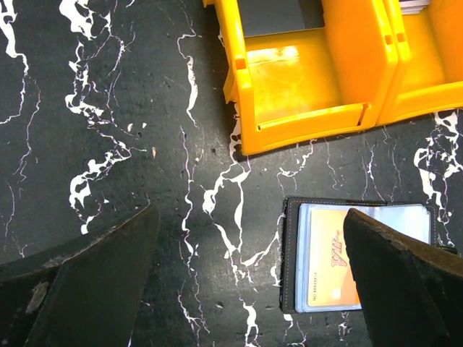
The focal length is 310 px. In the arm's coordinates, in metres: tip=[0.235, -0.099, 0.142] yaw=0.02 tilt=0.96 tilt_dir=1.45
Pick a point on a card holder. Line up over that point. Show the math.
Card holder: pixel (294, 202)
Going straight down, the gripper lands at: (222, 207)
Error right in the image: about 0.066 m
Error up in the image: about 0.005 m
Image right, in the arm's axes = (cos(yaw), sin(yaw)) = (cos(0.02), sin(0.02)) = (1.000, 0.020)
Image up, in the arm's axes = (-sin(yaw), cos(yaw)) = (-0.020, 1.000)
Move = error right * image right + error up * image up = 0.066 * (1.000, 0.020) + 0.005 * (-0.020, 1.000) = (0.066, 0.006) m
Target = tip + move = (0.235, -0.099) + (0.066, 0.006) = (0.301, -0.093) m
Distance to move = sqrt(0.066^2 + 0.006^2) = 0.066 m
Lined up before moving (within 0.02 m)? 0.066 >= 0.02, so no
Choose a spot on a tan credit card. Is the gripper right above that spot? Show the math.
Tan credit card: pixel (333, 292)
Going straight down, the gripper lands at: (222, 207)
Error right in the image: about 0.099 m
Error up in the image: about -0.077 m
Image right, in the arm's axes = (cos(yaw), sin(yaw)) = (cos(0.02), sin(0.02)) = (1.000, 0.020)
Image up, in the arm's axes = (-sin(yaw), cos(yaw)) = (-0.020, 1.000)
Move = error right * image right + error up * image up = 0.099 * (1.000, 0.020) + (-0.077) * (-0.020, 1.000) = (0.101, -0.075) m
Target = tip + move = (0.235, -0.099) + (0.101, -0.075) = (0.336, -0.174) m
Distance to move = sqrt(0.101^2 + (-0.075)^2) = 0.126 m
Lined up (within 0.02 m)? 0.126 >= 0.02, so no
